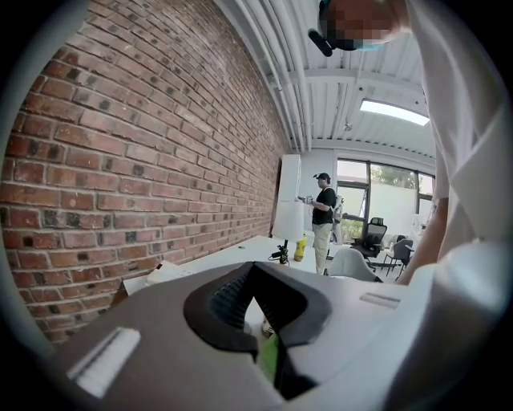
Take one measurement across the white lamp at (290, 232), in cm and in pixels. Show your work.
True size ≈ 14.9 cm
Edges: (272, 232), (303, 232)
Size in pixels = 303 - 272 = 31 px
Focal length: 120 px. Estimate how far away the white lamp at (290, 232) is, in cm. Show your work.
Depth = focal length * true size / size in pixels = 120 * 14.9 / 31 = 57.7 cm
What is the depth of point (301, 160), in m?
3.031
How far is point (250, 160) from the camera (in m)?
1.046
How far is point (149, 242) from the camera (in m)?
0.374
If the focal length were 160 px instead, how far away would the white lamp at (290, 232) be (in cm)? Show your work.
Depth = focal length * true size / size in pixels = 160 * 14.9 / 31 = 76.9 cm
